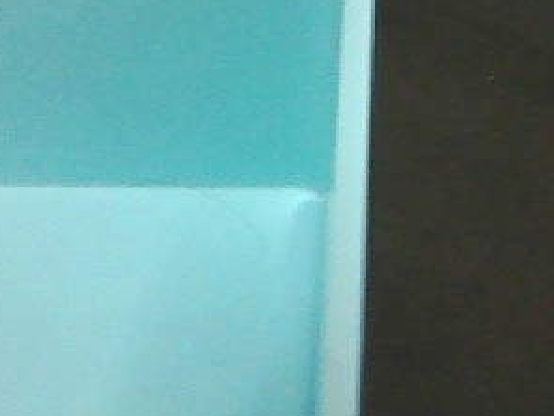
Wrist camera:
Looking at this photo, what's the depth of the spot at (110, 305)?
It's 23.6 centimetres away.
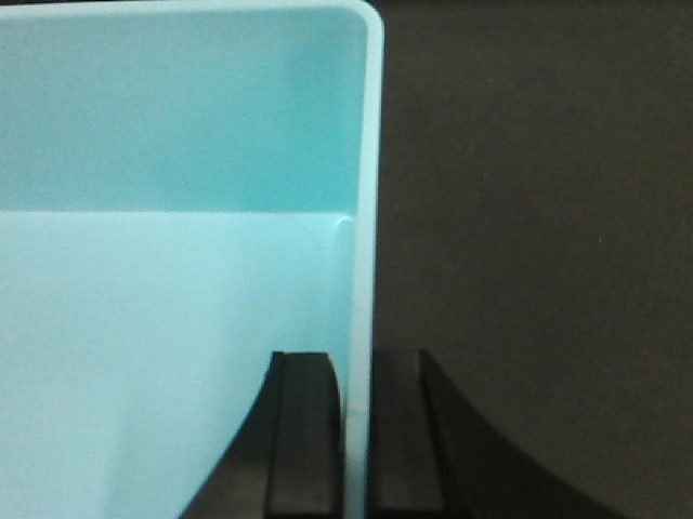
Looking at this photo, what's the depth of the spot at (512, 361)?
It's 44.2 centimetres away.
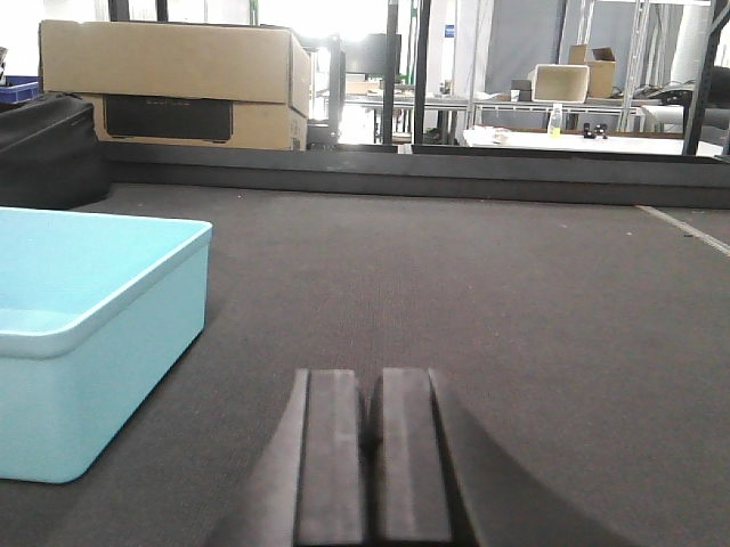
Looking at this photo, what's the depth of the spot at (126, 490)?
It's 31.5 centimetres away.
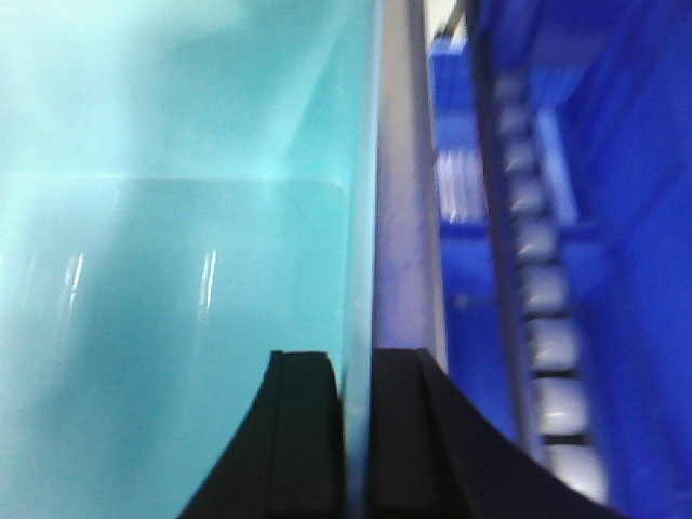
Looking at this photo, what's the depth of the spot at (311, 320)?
It's 23.5 centimetres away.
